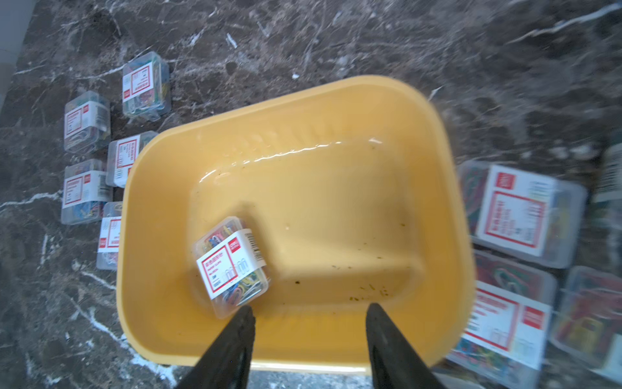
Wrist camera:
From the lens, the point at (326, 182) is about 7.9 inches away.
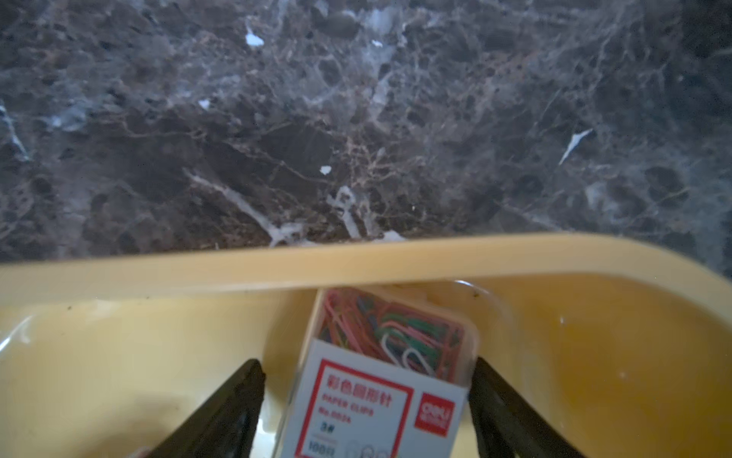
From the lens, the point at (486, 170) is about 4.1 inches away.
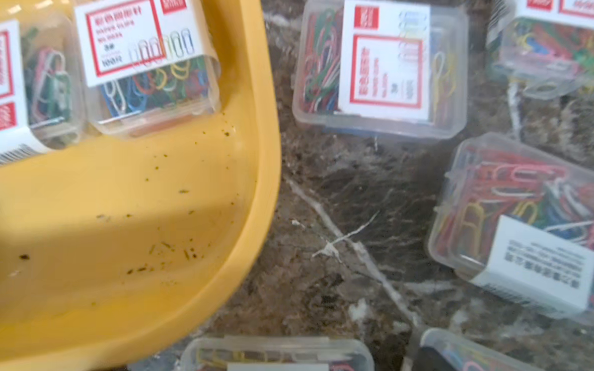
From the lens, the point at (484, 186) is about 5.5 inches away.
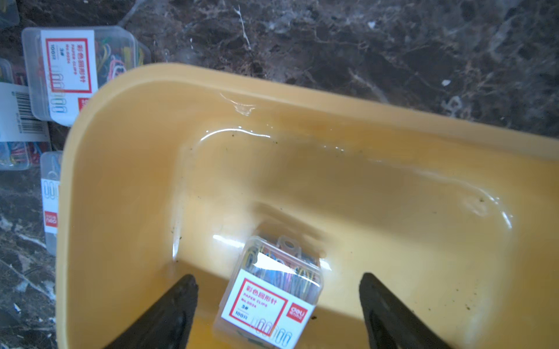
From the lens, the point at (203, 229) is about 5.6 inches away.
